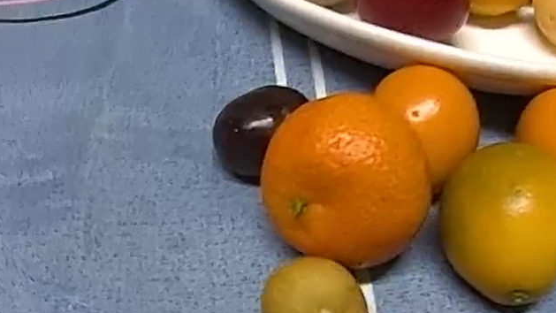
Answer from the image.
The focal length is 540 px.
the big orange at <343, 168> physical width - 4 centimeters
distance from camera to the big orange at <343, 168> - 12 centimeters
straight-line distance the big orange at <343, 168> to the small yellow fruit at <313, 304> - 3 centimeters
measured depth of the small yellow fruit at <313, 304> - 12 centimeters
